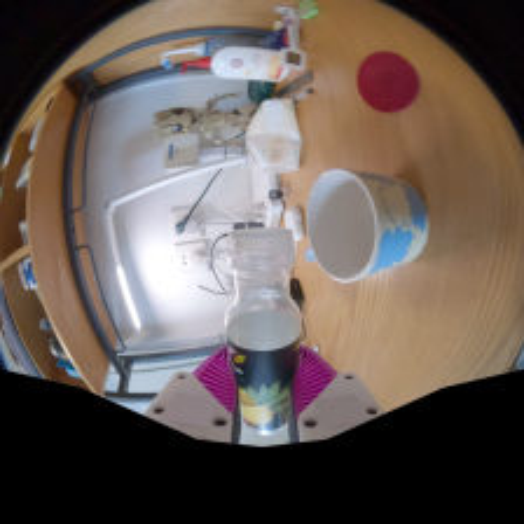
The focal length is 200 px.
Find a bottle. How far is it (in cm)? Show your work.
Location: (263, 319)
Edges: (225, 331), (300, 331)
Size in the image = 300 - 225 = 75 px
Actual size ~ 4.0 cm
Distance = focal length * actual size / size in the image = 200 * 4.0 / 75 = 10.7 cm
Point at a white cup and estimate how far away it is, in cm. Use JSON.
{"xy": [359, 225], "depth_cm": 17.4}
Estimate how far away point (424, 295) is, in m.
0.14
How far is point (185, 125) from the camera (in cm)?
30.1
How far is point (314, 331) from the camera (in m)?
0.37
